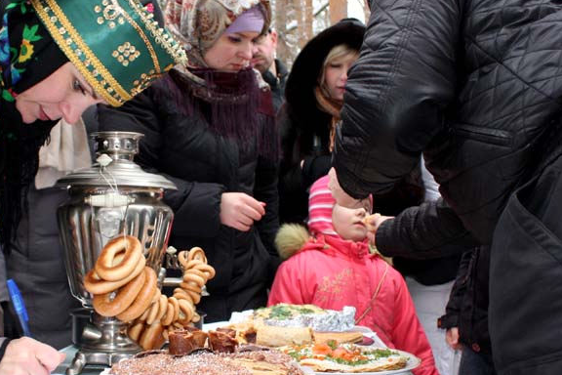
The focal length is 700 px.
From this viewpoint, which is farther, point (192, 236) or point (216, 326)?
point (192, 236)

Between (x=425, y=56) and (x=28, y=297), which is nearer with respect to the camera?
(x=425, y=56)

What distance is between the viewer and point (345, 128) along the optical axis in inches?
53.8

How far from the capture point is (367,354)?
1508mm

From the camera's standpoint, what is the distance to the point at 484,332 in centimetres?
218

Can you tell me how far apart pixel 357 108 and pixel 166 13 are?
1440 mm

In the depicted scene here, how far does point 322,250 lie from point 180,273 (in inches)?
27.2

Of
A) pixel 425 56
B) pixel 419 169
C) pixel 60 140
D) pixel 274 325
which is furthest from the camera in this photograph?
pixel 419 169

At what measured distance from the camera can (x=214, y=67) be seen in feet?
7.91

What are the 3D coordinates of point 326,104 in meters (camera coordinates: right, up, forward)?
(0.18, 0.34, 2.87)

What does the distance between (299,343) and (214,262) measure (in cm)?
80

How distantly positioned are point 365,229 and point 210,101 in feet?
2.23

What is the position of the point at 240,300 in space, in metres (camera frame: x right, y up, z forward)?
(-0.14, -0.40, 2.44)

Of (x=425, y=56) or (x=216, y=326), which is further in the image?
(x=216, y=326)

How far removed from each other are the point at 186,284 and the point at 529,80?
32.1 inches

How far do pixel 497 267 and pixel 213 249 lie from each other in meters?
1.30

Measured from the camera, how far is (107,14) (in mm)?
1285

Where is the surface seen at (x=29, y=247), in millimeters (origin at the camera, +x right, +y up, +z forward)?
(-805, -192, 2167)

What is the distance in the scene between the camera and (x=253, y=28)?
2413 millimetres

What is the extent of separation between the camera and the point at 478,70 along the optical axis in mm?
1276

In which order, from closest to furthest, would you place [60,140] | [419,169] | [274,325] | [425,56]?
[425,56]
[274,325]
[60,140]
[419,169]

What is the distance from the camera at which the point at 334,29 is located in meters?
2.96

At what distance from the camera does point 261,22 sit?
244cm
